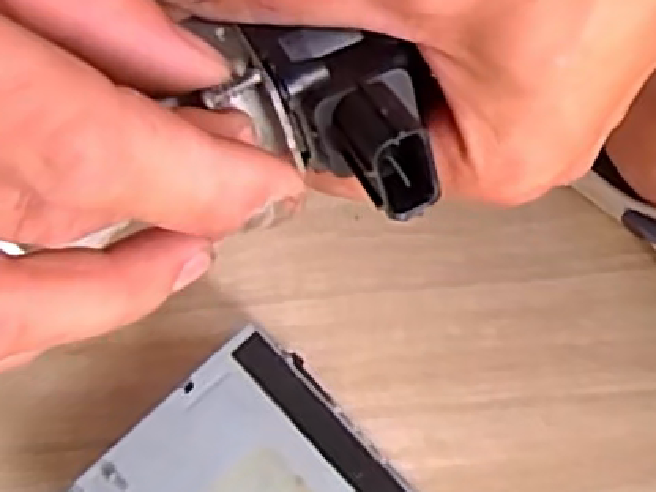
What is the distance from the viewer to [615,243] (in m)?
0.611

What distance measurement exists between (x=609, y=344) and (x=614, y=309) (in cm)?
2.4

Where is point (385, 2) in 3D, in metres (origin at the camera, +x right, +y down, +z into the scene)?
(0.013, -0.052, 0.193)

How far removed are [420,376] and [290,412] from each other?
0.425ft

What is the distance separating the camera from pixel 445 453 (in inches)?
21.52

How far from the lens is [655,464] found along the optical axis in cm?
53.0

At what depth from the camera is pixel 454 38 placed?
19.3 cm

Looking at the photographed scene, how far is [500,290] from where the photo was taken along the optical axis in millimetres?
591

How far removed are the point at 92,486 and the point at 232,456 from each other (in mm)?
69

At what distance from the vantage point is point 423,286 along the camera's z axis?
0.597 m

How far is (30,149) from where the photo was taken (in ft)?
0.446

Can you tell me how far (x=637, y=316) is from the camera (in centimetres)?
56.0

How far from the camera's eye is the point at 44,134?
13.6 cm

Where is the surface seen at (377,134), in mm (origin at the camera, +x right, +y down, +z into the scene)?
(11, -24, 193)

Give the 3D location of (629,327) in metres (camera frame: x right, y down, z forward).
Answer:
(0.194, 0.052, 0.559)
